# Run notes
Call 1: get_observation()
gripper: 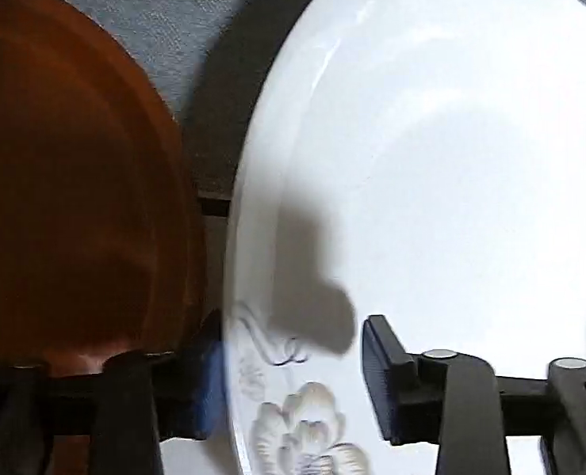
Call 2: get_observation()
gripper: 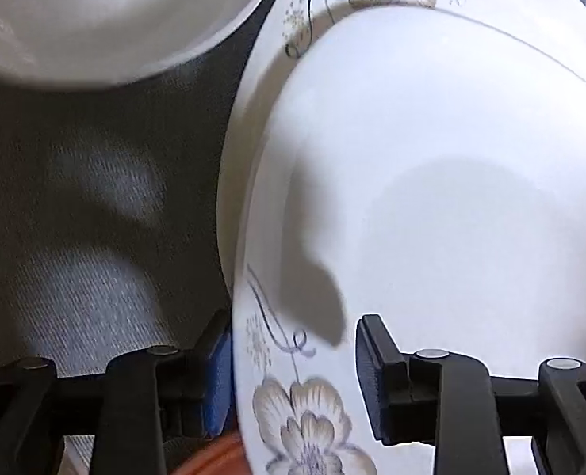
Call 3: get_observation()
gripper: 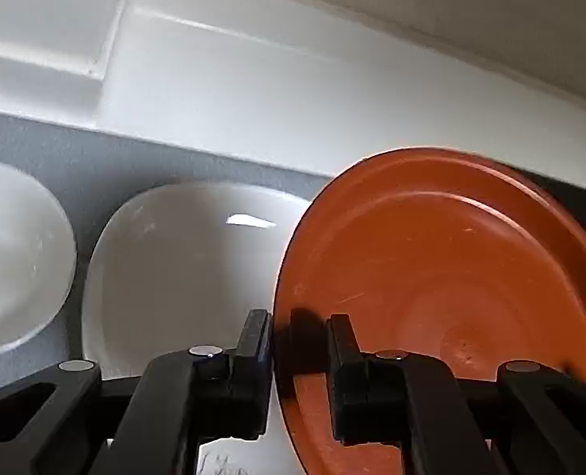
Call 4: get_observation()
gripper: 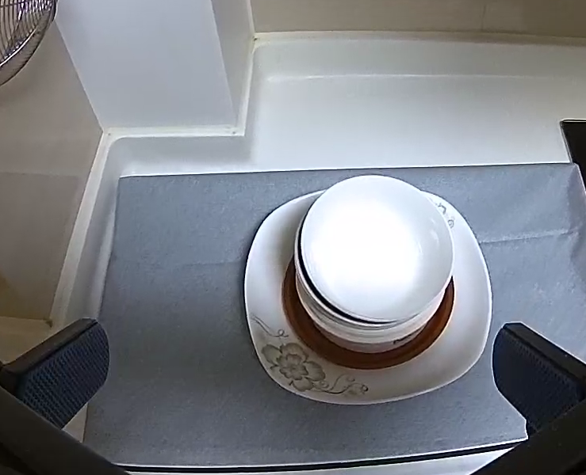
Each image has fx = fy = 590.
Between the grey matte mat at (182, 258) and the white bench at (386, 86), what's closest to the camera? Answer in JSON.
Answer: {"result": "grey matte mat"}
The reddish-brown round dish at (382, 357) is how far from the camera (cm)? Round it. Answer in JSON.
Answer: {"result_cm": 47}
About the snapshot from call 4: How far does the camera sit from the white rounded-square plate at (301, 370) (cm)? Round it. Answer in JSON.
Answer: {"result_cm": 48}
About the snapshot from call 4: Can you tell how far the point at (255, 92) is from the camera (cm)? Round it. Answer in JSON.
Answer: {"result_cm": 64}
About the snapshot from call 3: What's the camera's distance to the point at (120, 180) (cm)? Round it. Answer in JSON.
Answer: {"result_cm": 40}
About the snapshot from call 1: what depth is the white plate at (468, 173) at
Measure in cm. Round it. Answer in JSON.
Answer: {"result_cm": 16}
